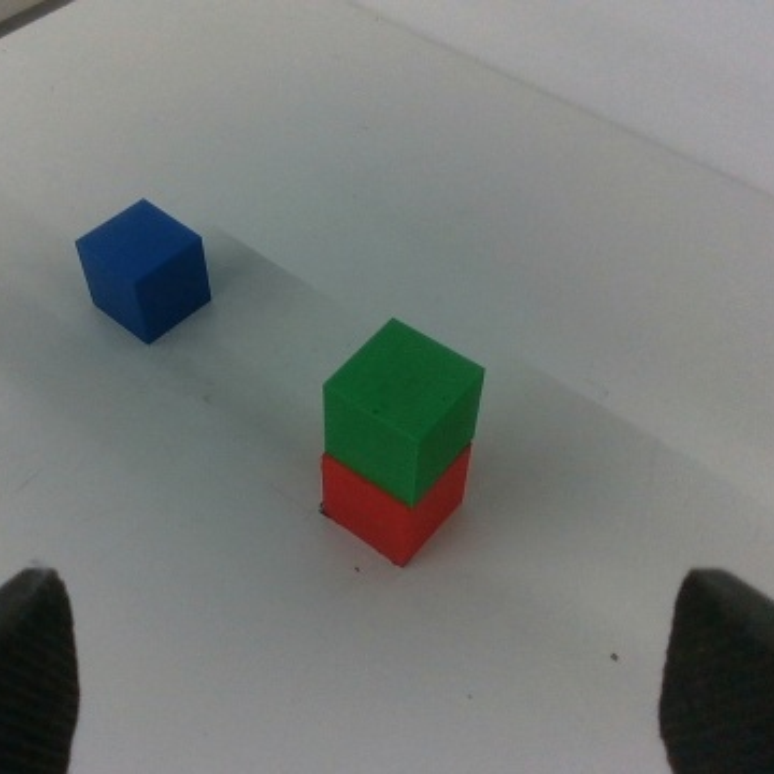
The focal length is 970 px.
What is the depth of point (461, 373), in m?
0.404
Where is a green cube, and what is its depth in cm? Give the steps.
Position in the image: (400, 394)
Edges: (358, 471), (441, 345)
Size in the image = √((441 - 358)² + (471 - 345)²) = 151 px
Actual size ≈ 6.6 cm
Distance from the camera = focal length · actual size / size in the image = 970 · 6.6 / 151 = 42.4 cm
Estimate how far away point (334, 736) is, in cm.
41.9
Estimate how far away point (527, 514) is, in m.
0.482
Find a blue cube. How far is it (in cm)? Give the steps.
Position in the image: (138, 254)
Edges: (115, 218), (180, 322)
Size in the image = √((180 - 115)² + (322 - 218)²) = 123 px
Actual size ≈ 6.9 cm
Distance from the camera = focal length · actual size / size in the image = 970 · 6.9 / 123 = 54.4 cm
